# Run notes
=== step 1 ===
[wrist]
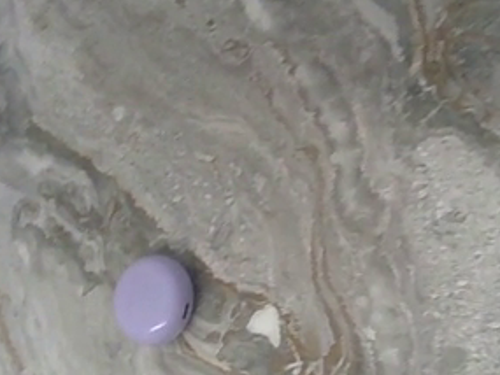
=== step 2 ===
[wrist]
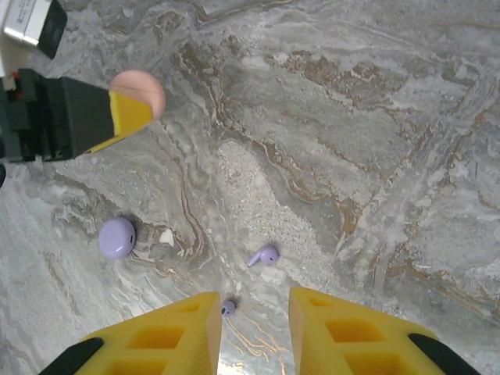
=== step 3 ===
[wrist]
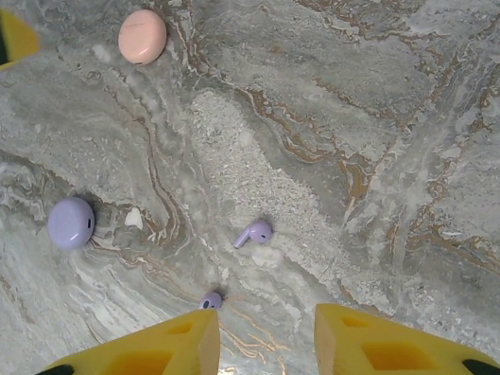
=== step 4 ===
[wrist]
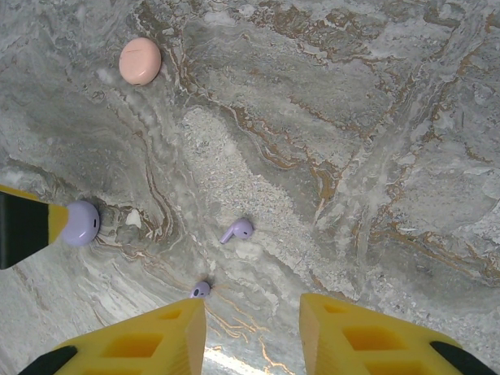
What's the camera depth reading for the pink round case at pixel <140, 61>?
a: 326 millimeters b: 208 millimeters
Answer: a
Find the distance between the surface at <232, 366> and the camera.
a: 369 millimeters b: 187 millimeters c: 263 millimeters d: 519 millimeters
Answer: c
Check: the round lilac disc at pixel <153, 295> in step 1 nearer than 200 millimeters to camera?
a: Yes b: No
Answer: b
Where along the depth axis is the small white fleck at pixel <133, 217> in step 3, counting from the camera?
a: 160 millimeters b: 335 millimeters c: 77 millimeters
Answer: b
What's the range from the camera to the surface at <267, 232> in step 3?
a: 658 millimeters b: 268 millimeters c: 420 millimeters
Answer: b
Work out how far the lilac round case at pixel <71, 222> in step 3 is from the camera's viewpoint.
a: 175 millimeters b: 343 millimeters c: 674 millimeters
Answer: b
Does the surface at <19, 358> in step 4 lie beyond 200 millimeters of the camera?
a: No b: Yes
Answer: b
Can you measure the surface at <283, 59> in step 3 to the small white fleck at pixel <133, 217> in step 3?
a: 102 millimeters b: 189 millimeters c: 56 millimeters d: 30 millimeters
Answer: b
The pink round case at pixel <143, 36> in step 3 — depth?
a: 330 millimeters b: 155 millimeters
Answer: a
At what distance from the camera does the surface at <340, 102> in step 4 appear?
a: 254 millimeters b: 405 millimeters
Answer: a
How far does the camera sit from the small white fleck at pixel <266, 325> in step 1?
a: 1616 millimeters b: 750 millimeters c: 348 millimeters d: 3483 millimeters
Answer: c
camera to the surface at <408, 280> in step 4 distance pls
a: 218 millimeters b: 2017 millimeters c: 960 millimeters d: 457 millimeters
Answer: a
